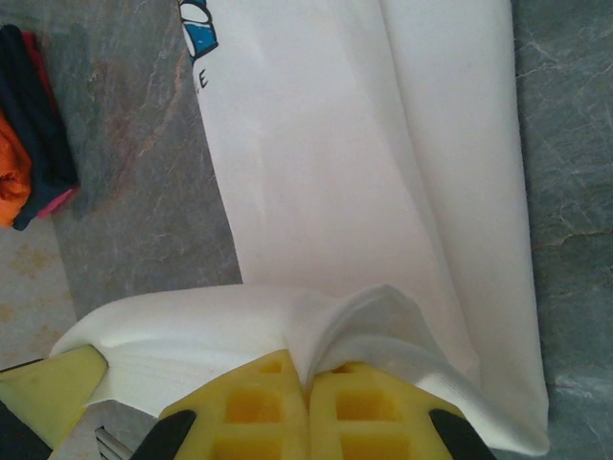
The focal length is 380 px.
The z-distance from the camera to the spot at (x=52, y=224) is 61.4 centimetres.
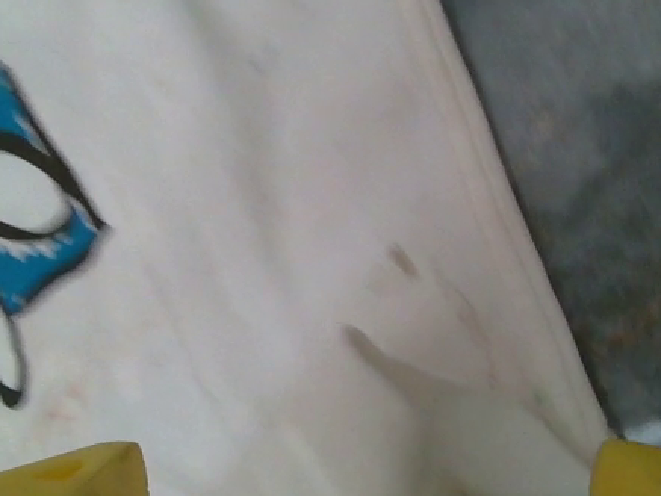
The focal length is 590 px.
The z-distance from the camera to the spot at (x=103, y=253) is 21.0 centimetres.
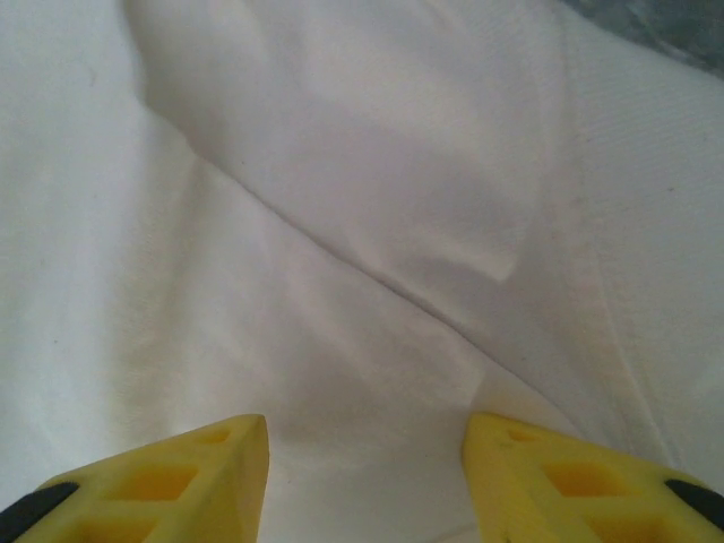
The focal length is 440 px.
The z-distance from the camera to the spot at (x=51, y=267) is 11.9 centimetres.
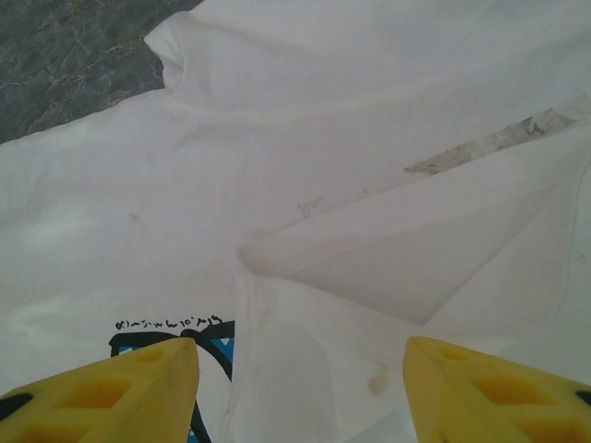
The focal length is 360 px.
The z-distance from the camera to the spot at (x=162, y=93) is 22.1 centimetres.
